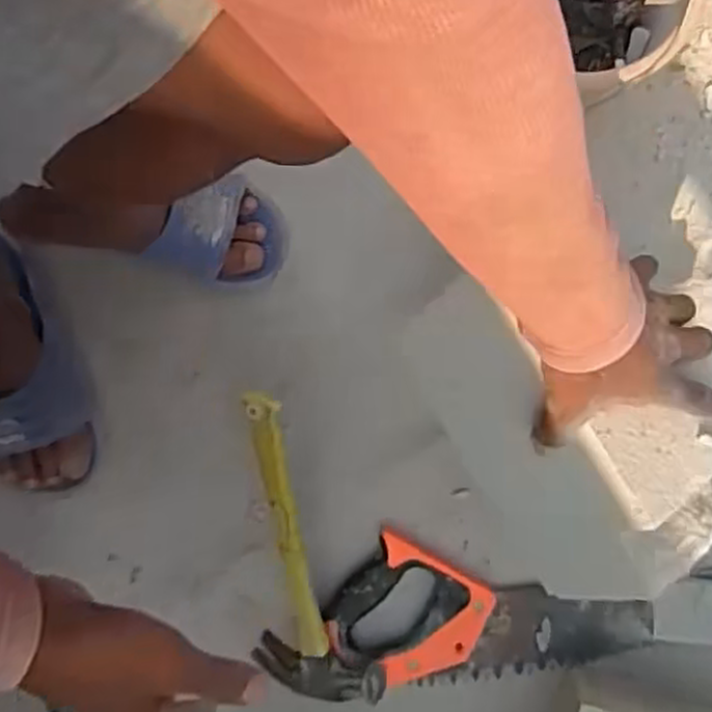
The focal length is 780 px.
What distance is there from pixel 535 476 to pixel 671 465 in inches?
10.78

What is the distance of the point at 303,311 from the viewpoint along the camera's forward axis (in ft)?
2.743

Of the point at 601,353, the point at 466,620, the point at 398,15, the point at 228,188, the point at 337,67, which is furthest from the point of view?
the point at 228,188

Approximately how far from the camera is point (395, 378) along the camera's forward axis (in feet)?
2.674

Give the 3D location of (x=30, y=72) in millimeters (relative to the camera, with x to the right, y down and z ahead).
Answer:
(-162, -146, 414)

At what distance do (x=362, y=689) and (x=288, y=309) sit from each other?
353 millimetres

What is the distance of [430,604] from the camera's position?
2.464 feet

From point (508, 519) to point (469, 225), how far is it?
1.483ft

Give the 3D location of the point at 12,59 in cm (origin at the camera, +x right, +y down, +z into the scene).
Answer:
(-16.8, -15.0, 40.9)

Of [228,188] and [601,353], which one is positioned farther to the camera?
[228,188]

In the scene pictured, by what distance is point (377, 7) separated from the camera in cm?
26.0

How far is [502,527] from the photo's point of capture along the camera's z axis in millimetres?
755

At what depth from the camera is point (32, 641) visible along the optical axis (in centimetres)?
44.1

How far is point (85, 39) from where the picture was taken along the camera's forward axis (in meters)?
0.398

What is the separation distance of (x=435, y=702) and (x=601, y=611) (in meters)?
0.170

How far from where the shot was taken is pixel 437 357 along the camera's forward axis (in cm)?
80.7

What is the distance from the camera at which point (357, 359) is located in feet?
2.706

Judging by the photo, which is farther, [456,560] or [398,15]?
[456,560]

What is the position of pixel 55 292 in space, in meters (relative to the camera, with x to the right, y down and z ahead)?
(-0.280, -0.069, 0.816)

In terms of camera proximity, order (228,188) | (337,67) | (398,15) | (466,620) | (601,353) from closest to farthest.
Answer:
1. (398,15)
2. (337,67)
3. (601,353)
4. (466,620)
5. (228,188)

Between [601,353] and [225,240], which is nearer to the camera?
[601,353]

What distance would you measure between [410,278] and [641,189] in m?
0.267

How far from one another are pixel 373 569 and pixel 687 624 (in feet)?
0.925
